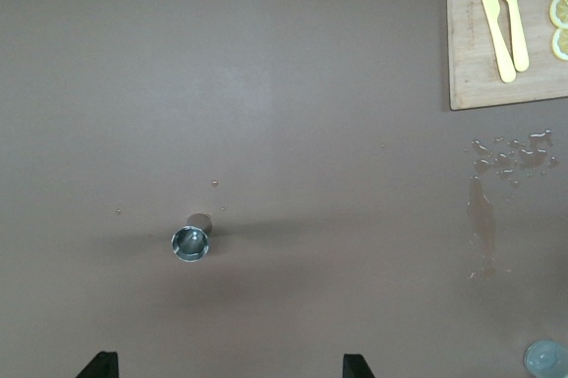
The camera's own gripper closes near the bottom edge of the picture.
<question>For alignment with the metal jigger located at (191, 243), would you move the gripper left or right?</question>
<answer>left</answer>
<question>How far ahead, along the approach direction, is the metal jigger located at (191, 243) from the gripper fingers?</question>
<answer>36 centimetres</answer>
